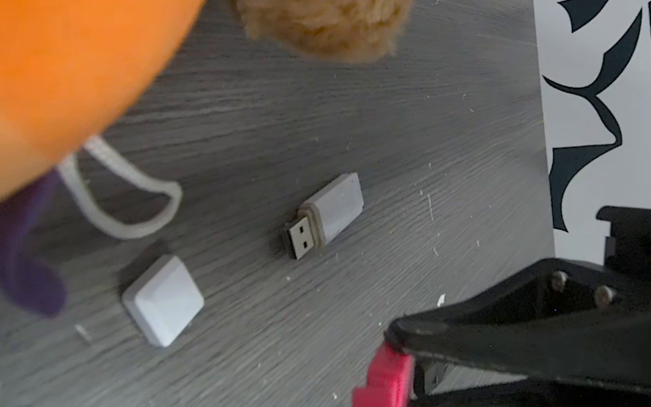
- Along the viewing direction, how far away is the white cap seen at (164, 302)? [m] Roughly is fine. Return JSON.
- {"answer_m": 0.14}
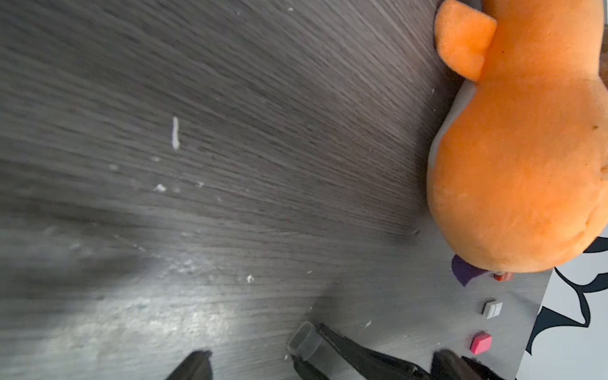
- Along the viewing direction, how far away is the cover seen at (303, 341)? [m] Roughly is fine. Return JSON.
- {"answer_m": 0.17}
